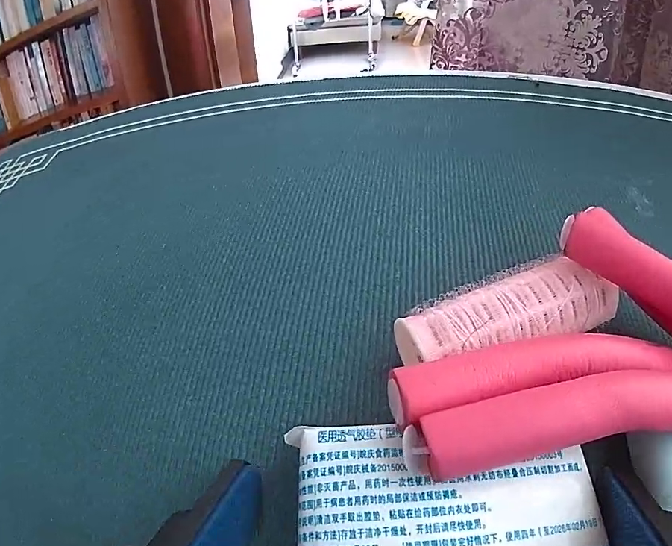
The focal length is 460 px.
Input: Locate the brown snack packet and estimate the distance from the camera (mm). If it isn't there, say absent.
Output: absent
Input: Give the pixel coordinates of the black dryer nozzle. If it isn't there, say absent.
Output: absent
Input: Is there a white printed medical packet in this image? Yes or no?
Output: yes
